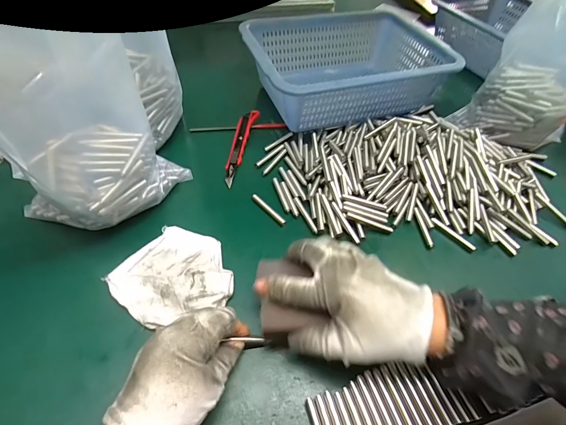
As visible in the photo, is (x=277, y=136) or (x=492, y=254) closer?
(x=492, y=254)

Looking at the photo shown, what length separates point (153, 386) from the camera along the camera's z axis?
0.23 metres

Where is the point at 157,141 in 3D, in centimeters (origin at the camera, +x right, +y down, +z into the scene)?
(-17.3, -9.8, 46.3)

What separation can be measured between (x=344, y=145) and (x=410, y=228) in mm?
151

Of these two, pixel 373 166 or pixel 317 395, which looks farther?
pixel 373 166

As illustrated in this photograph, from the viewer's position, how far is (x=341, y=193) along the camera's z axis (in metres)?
0.42

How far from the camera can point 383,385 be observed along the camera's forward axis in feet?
0.93

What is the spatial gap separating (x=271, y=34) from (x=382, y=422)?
22.94 inches

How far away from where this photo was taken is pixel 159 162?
42.2 centimetres

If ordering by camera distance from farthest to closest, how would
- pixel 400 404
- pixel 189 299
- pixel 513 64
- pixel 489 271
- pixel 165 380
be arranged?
pixel 513 64, pixel 489 271, pixel 189 299, pixel 400 404, pixel 165 380

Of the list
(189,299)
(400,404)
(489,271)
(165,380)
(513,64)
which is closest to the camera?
(165,380)

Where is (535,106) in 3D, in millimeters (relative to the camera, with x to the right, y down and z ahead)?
(356, -149, 461)

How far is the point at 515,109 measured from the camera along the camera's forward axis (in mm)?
472

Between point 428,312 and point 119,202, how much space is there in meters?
0.31

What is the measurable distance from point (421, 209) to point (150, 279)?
0.33m

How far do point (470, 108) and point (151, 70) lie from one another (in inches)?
19.38

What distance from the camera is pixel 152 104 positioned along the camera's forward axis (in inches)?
16.59

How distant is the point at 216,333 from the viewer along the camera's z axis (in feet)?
0.86

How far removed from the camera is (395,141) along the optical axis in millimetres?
467

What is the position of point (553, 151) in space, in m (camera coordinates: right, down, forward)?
(0.460, -0.103, 0.555)

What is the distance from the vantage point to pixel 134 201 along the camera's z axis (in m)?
0.36

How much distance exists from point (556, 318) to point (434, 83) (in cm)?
39.8

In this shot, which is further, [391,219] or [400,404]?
[391,219]
